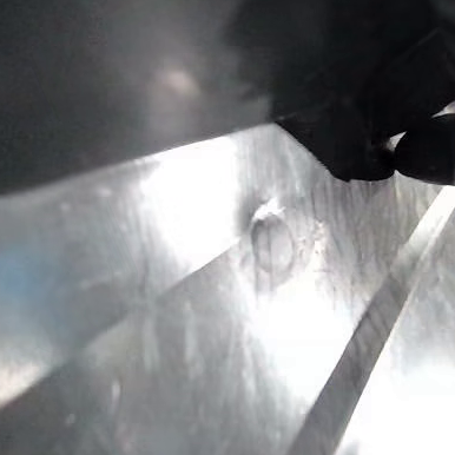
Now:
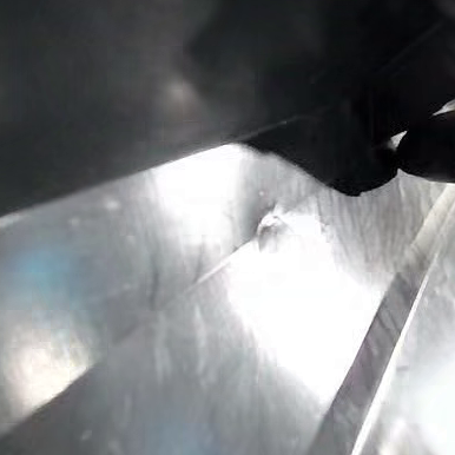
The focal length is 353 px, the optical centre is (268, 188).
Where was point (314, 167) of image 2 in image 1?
on the gripper
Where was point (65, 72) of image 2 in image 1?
on the gripper
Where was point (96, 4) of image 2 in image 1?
on the gripper
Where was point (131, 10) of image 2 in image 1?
on the gripper
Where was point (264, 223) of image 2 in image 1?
on the gripper
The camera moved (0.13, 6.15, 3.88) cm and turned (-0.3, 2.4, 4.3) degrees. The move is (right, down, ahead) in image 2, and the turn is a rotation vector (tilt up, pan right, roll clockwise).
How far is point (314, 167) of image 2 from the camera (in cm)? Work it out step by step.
In image 1: it moves with the camera, so can't triangulate
Estimated depth ≈ 8.9 cm
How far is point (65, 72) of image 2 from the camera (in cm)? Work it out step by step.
In image 1: it moves with the camera, so can't triangulate
Estimated depth ≈ 3.9 cm
